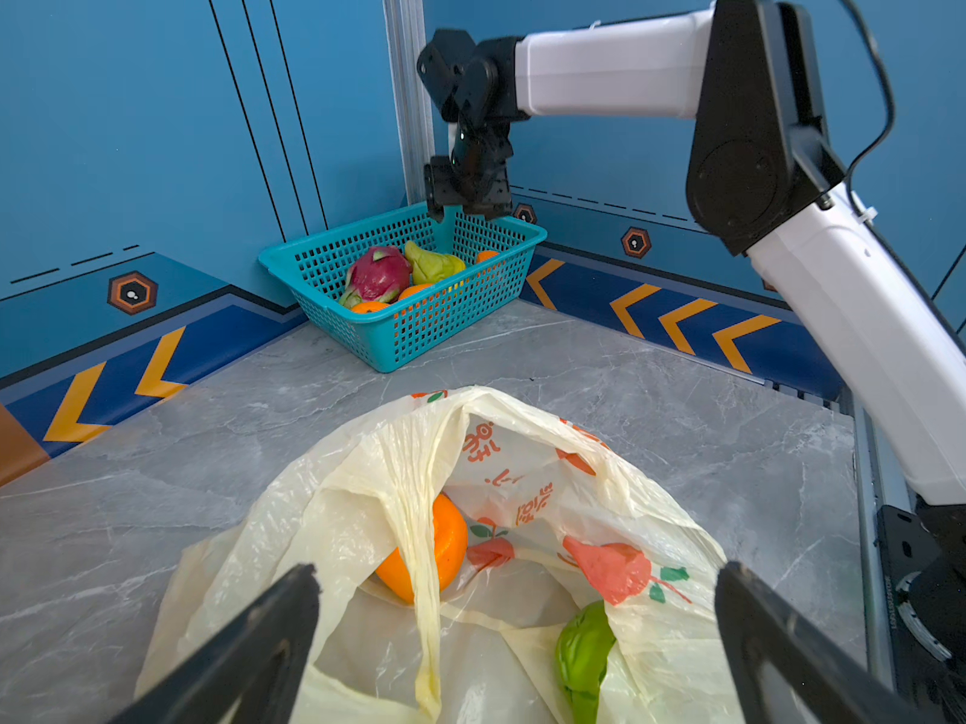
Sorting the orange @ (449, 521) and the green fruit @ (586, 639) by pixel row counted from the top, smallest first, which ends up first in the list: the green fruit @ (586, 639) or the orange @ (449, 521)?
the orange
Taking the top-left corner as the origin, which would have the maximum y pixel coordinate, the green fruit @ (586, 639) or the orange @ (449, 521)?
the green fruit
